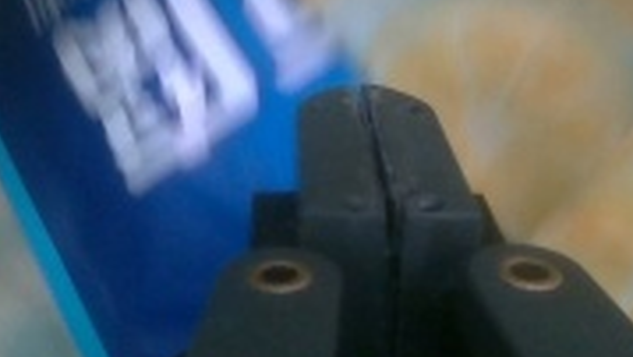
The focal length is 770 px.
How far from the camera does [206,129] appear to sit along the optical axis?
0.161 metres

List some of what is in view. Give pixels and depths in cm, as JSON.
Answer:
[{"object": "blue packet", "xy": [143, 136], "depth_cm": 16.6}]

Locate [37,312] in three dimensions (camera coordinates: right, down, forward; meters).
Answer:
(-0.064, 0.030, 0.178)

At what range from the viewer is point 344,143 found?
0.094 m

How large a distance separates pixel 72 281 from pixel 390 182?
0.373ft

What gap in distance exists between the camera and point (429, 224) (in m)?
0.078

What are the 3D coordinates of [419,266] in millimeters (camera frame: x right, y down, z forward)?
(10, 9, 79)

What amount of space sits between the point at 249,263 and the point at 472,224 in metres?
0.023

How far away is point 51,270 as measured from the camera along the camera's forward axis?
177mm

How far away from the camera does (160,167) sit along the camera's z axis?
0.166 metres

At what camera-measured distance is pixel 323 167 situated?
0.088 meters

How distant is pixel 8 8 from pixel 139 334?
0.263 feet

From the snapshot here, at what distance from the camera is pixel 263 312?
0.067 metres

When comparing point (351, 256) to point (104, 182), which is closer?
point (351, 256)

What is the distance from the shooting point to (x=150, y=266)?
17.0cm

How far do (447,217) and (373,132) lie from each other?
2.1cm

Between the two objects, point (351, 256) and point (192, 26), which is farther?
point (192, 26)
